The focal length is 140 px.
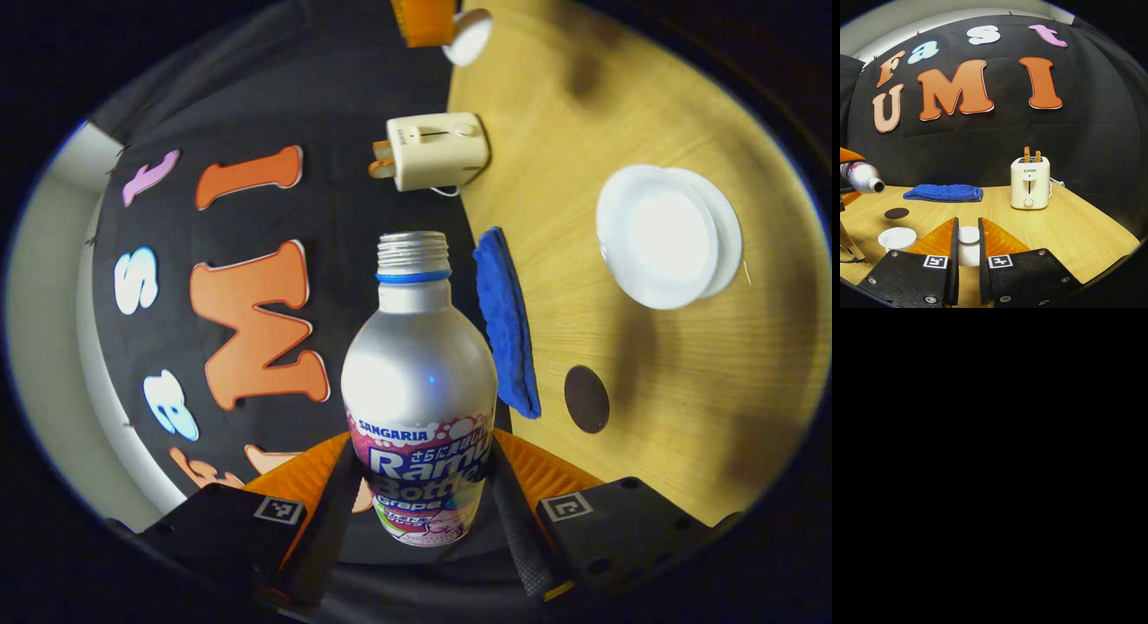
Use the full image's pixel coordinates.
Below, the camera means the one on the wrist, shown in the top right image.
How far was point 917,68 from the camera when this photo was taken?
585 mm

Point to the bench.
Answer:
[1078,241]

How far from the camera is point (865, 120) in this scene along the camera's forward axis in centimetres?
65.2

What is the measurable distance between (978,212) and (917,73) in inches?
33.68

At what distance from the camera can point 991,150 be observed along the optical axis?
0.594 metres

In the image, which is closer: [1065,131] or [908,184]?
[1065,131]

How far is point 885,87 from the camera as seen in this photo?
63.1 centimetres

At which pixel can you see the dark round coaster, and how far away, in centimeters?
[896, 212], 35.4 centimeters

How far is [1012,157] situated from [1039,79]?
398mm

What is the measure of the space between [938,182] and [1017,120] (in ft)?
1.638

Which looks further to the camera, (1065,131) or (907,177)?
(907,177)

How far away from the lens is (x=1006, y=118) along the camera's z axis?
0.552 metres

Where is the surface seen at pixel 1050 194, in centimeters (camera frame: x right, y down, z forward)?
(21.0, 16.1, 45.6)

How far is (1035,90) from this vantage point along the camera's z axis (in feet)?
1.627

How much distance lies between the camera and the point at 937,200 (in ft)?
1.589

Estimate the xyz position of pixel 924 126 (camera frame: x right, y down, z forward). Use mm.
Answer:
(-339, -157, 612)

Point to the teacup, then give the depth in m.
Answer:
[897, 238], 0.157 m

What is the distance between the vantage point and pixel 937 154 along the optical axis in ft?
2.054

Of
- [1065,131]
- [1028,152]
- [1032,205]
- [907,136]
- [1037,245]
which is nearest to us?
[1037,245]

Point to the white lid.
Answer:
(968,236)

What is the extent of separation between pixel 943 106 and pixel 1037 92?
42.6 centimetres
